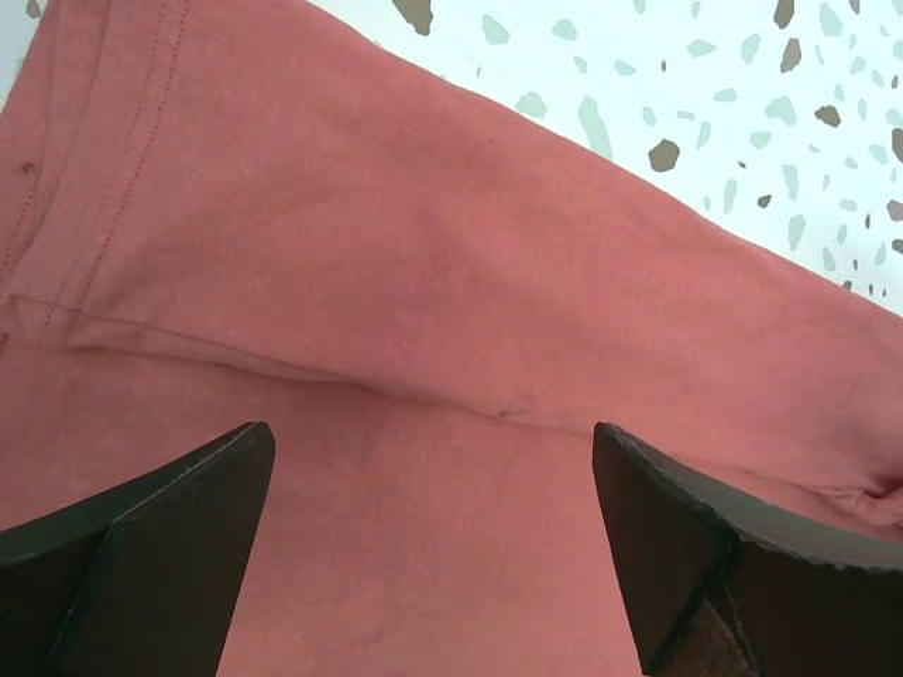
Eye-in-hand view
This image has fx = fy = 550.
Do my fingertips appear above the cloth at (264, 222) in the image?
No.
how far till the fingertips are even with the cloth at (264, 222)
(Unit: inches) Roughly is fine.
3 in.
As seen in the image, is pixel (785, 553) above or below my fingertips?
Below.
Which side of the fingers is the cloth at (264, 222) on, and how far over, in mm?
Left 62 mm.
